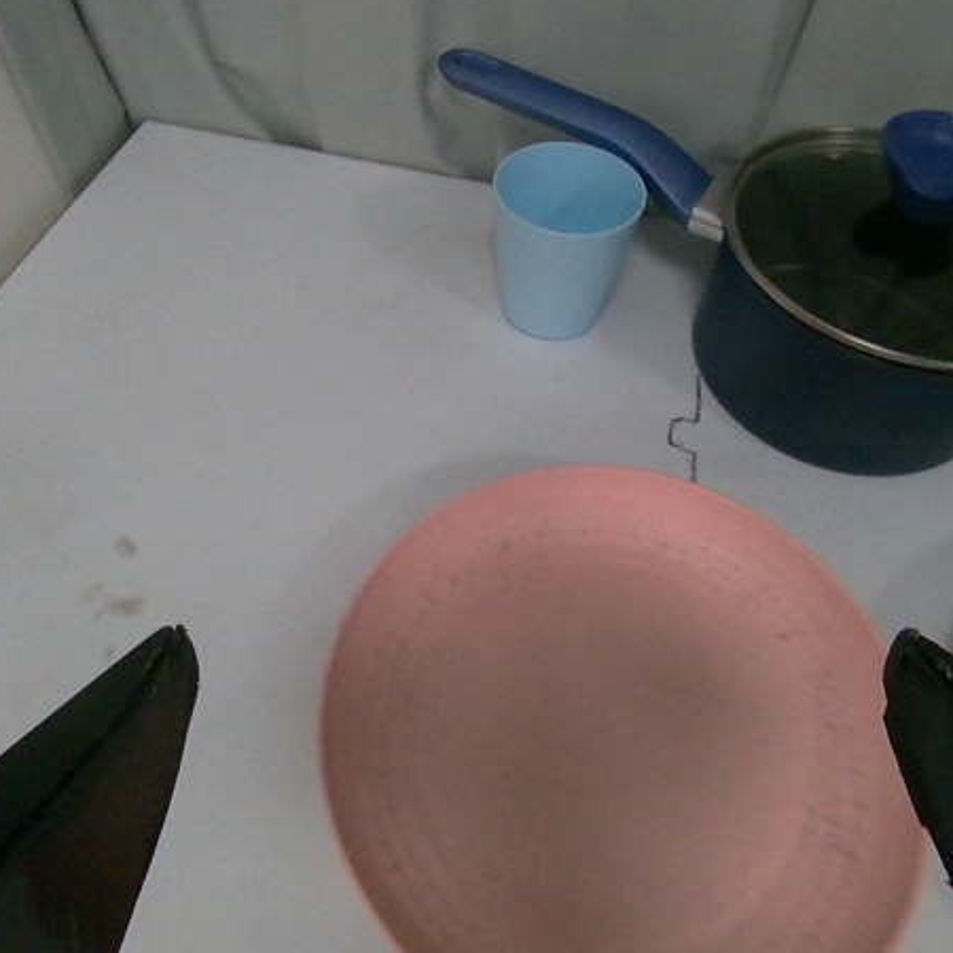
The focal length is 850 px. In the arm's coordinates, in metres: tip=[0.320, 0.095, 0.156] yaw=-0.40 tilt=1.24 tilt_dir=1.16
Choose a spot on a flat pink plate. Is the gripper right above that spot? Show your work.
Flat pink plate: at (617, 723)
Going straight down, the gripper lands: below the picture
Error right in the picture ~ 0.071 m
Error up in the picture ~ 0.093 m
Picture right, in the arm's axes = (cos(yaw), sin(yaw)) = (cos(-0.40), sin(-0.40)) = (0.921, -0.389)
Picture up, in the arm's axes = (-sin(yaw), cos(yaw)) = (0.389, 0.921)
Move = error right * picture right + error up * picture up = 0.071 * (0.921, -0.389) + 0.093 * (0.389, 0.921) = (0.102, 0.058) m
Target = tip + move = (0.320, 0.095) + (0.102, 0.058) = (0.422, 0.153) m
Length of the move = sqrt(0.102**2 + 0.058**2) = 0.117 m
Lined up (within 0.02 m)? 0.117 >= 0.02, so no
